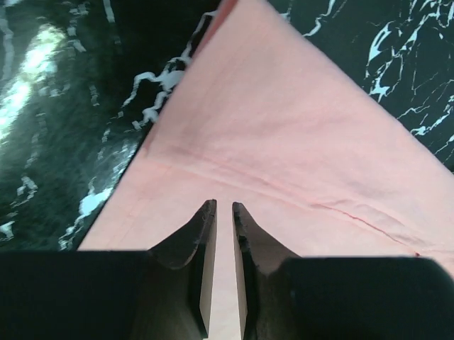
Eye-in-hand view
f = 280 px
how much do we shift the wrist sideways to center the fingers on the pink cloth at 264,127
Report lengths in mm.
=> 27 millimeters to the right, roughly.
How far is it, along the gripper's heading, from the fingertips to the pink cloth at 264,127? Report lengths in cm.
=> It's 7.0 centimeters.
